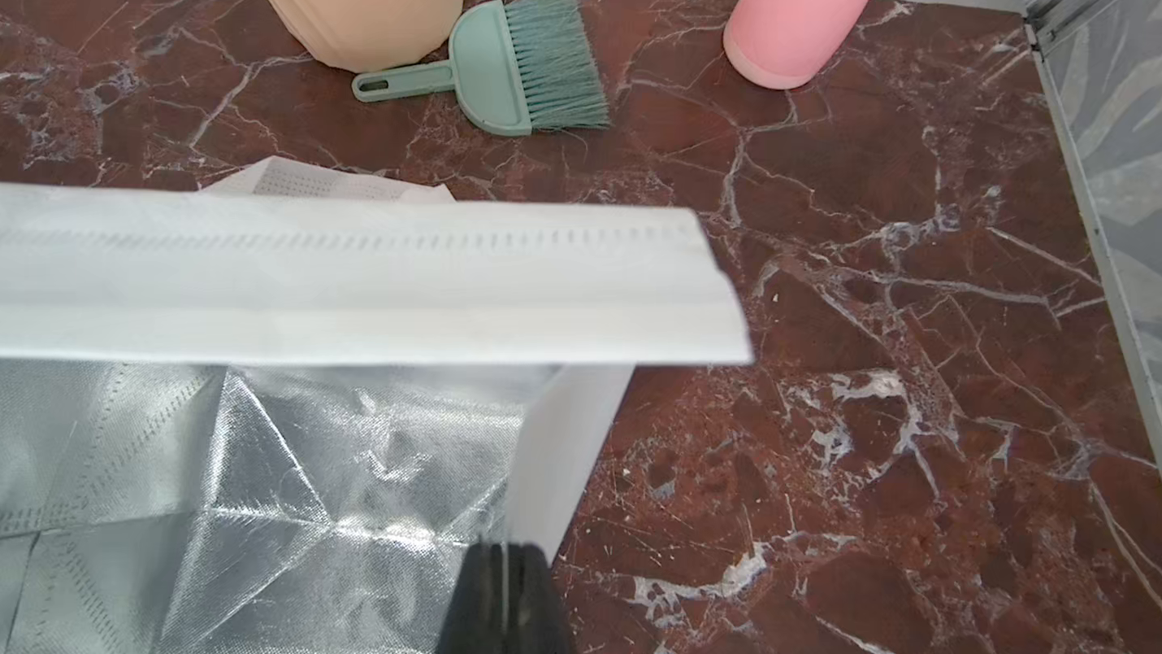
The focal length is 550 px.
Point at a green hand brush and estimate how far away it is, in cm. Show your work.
Pixel: (521, 74)
Opposite edges: (369, 101), (591, 55)
Apparent size = √((591 - 369)² + (101 - 55)²) = 227 px
Actual size ≈ 18.2 cm
Distance from the camera = focal length · actual size / apparent size = 550 · 18.2 / 227 = 44.1 cm
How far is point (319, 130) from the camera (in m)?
0.427
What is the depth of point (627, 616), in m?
0.323
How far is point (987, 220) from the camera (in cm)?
42.3
